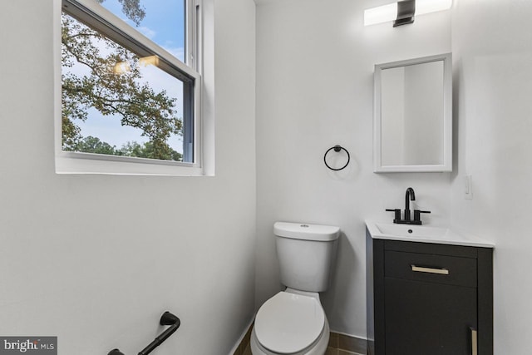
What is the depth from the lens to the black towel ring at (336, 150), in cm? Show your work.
Edge pixels: (322, 158), (350, 158)
Real size across the view ~ 19.7 cm
Size in pixels = 350 - 322 = 28 px
Focal length ~ 240 px
Depth = focal length * real size / size in pixels = 240 * 19.7 / 28 = 168.9 cm
